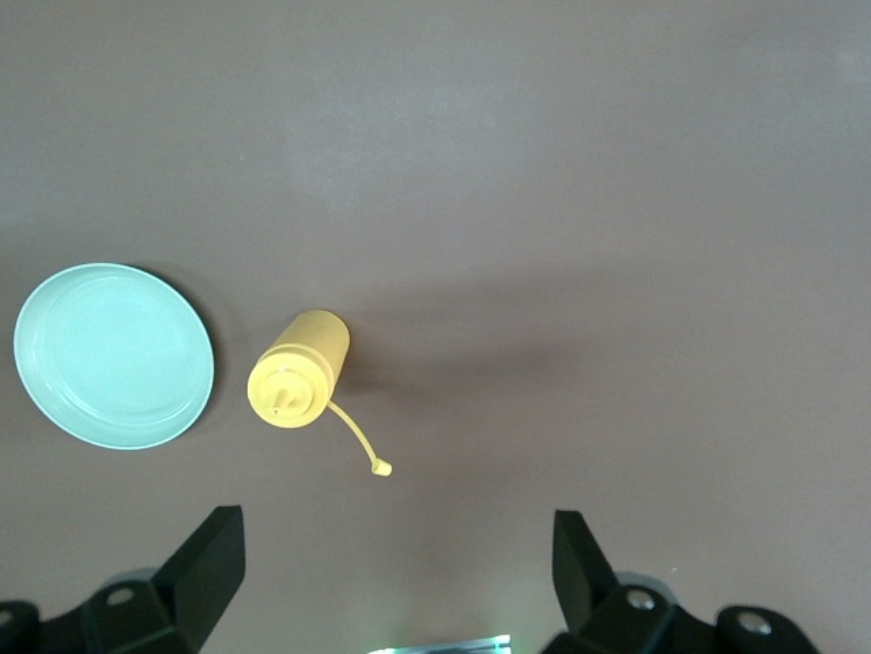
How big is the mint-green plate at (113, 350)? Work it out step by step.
Physical span: about 19.8 cm
Edges: (21, 309), (205, 401)
Apparent span = sqrt((205 - 21)^2 + (401 - 309)^2) = 206 px
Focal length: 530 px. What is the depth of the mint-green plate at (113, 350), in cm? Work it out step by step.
Depth = focal length * physical span / apparent span = 530 * 19.8 / 206 = 50.9 cm
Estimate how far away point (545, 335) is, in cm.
57.0
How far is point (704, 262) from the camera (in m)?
0.557
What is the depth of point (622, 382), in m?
0.587
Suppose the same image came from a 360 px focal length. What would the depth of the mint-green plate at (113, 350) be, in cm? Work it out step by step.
Depth = focal length * physical span / apparent span = 360 * 19.8 / 206 = 34.6 cm
